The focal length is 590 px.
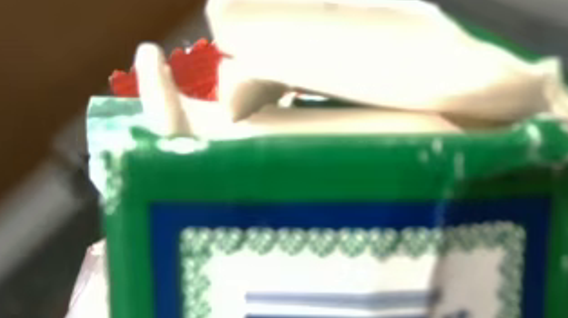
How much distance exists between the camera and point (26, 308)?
210mm

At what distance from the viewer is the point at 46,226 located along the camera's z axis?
8.03 inches

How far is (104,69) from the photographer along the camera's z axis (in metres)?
0.38

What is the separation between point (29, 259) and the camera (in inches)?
7.96

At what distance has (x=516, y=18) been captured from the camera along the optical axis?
0.24 meters

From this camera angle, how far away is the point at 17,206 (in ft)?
0.67

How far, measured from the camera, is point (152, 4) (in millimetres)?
384
